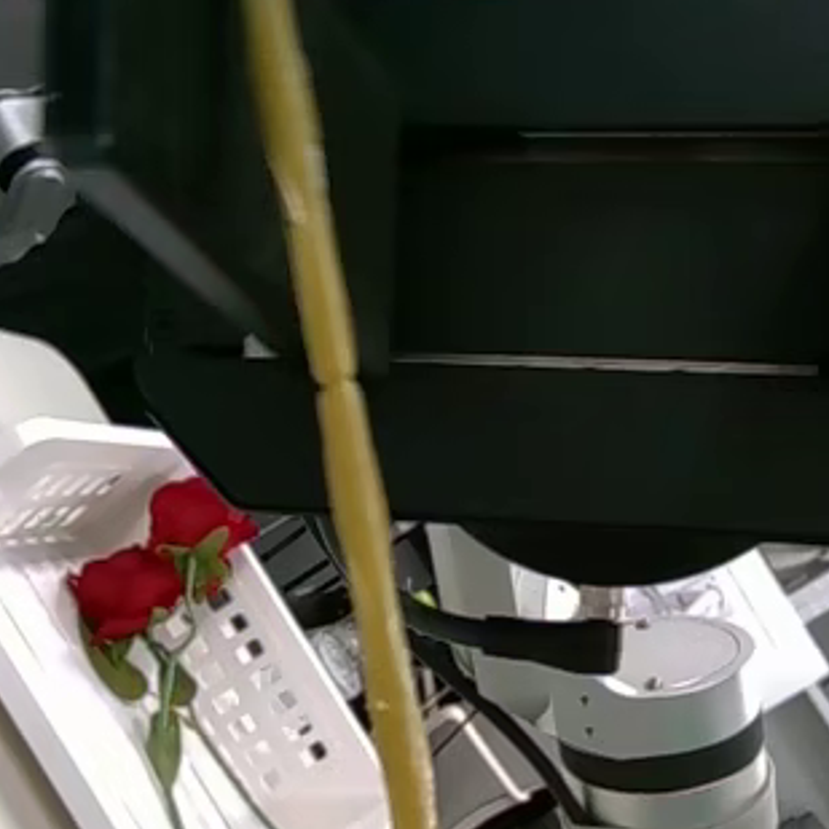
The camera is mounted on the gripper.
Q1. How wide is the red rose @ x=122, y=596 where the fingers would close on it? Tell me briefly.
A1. Maybe 76 mm.

